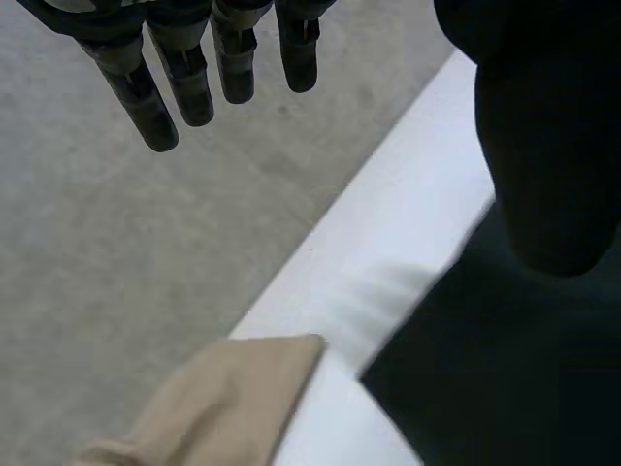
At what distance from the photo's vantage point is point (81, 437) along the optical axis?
1.668 ft

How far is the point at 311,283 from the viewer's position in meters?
0.474

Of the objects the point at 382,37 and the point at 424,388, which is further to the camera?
the point at 382,37

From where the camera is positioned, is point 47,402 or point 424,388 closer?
point 424,388

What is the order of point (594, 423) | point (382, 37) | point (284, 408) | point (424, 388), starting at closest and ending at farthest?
point (594, 423)
point (424, 388)
point (284, 408)
point (382, 37)

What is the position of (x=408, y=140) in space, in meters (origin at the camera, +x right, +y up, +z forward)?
(0.143, 0.143, 0.566)

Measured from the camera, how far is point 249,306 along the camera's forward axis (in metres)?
0.565

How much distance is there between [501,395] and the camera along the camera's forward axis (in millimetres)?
183

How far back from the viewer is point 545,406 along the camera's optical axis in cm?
16.5

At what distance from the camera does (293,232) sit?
0.578 m

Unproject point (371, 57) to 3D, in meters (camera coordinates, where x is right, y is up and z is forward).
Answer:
(0.094, 0.280, 0.595)

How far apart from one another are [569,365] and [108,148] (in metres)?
0.528

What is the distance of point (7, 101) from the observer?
456 mm

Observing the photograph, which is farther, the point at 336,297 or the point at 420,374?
the point at 336,297

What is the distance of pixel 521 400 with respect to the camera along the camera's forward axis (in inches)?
6.86

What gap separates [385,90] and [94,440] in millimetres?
663

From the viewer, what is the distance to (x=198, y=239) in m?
0.536

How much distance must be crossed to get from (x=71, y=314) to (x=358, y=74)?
0.533 metres

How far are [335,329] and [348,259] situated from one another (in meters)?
0.108

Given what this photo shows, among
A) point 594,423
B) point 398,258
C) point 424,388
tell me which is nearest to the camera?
point 594,423

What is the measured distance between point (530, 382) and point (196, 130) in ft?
1.589

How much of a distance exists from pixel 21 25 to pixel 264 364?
494 millimetres

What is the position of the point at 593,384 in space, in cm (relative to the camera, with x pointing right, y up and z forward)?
(11.8, -6.2, 15.8)
